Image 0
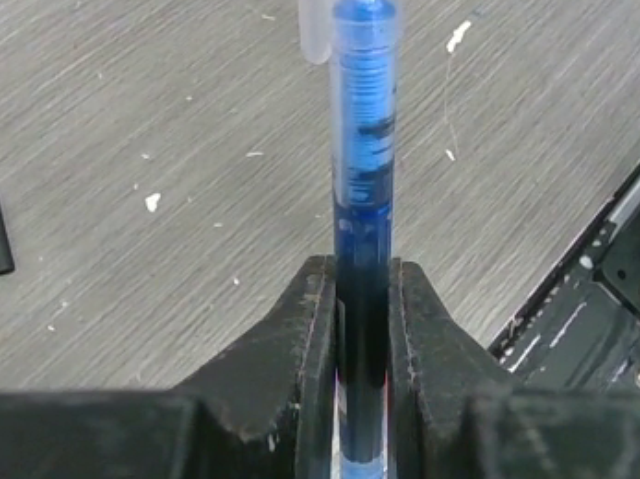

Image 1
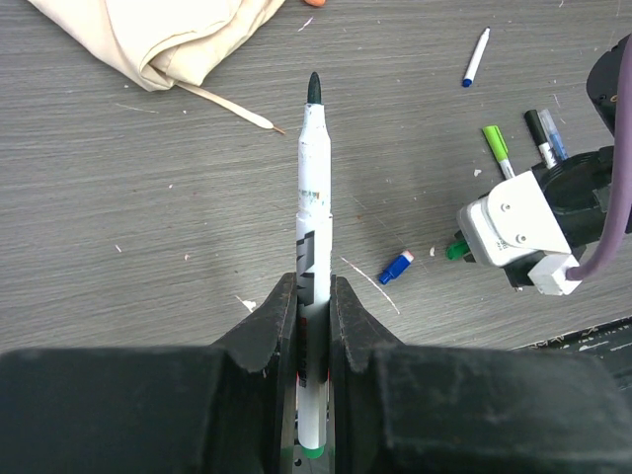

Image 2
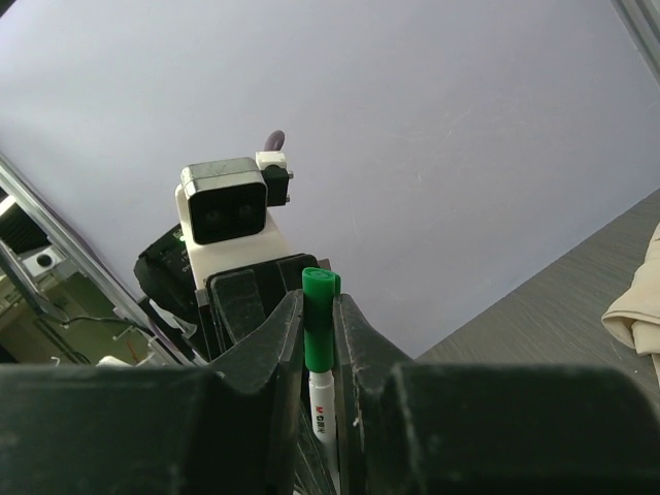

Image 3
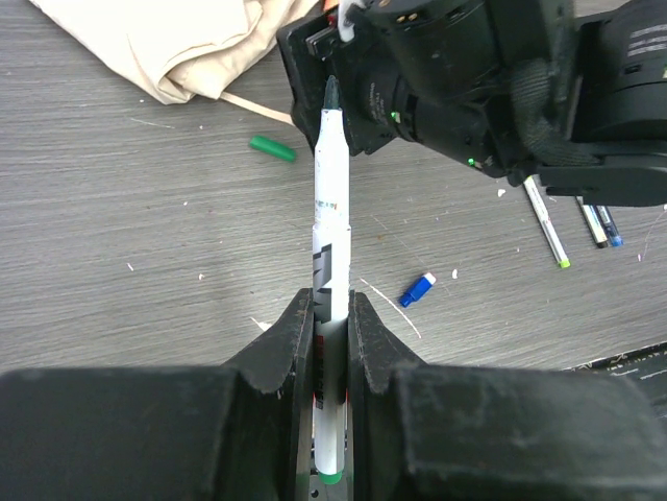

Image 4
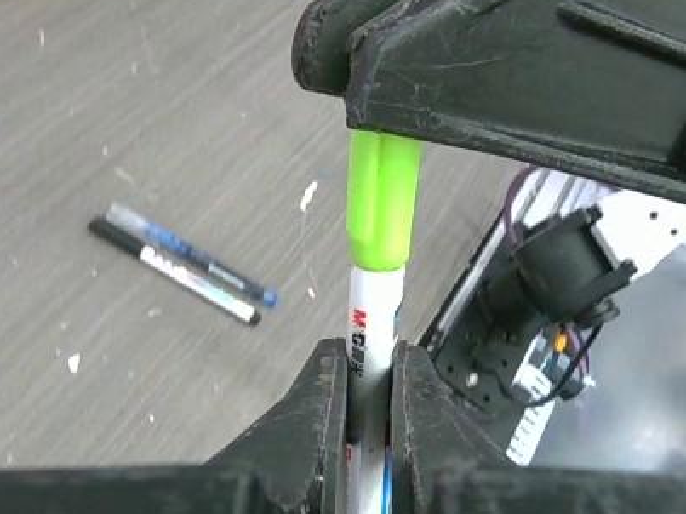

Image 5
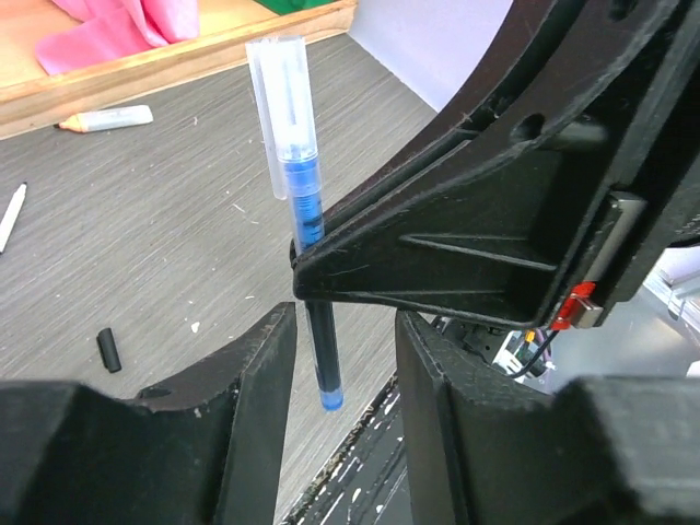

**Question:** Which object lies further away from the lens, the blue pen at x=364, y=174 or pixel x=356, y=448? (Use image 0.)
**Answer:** Pixel x=356, y=448 is the farther one.

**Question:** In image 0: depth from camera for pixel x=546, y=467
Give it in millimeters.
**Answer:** Its depth is about 34 mm.

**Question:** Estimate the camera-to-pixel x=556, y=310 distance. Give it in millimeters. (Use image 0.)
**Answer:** 438 mm, roughly.

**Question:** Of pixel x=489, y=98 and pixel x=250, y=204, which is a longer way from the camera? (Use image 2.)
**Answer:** Probably pixel x=489, y=98.

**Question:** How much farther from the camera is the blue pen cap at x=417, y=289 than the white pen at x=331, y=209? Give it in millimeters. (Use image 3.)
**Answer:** Depth difference is 277 mm.

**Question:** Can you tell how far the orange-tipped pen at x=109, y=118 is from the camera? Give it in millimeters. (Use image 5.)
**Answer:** 494 mm from the camera.

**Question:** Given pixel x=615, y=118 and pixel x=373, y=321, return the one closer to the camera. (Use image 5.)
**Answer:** Pixel x=615, y=118 is closer to the camera.

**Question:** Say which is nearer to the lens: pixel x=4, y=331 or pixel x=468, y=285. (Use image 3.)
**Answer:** Pixel x=4, y=331 is closer to the camera.

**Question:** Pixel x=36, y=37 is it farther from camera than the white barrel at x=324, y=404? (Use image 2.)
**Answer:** Yep.

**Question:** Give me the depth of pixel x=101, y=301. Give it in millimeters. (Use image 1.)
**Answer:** Estimated at 319 mm.

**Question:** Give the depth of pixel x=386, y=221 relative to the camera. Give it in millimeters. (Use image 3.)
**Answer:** Roughly 394 mm from the viewpoint.

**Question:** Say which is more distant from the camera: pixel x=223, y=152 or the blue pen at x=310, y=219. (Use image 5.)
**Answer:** My answer is pixel x=223, y=152.

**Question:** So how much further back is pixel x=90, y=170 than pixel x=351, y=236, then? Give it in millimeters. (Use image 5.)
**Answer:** The gap is 348 mm.

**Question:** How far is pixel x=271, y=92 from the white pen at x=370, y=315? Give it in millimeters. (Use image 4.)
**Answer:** Best guess: 527 mm.

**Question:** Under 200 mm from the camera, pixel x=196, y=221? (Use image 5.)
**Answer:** Nope.

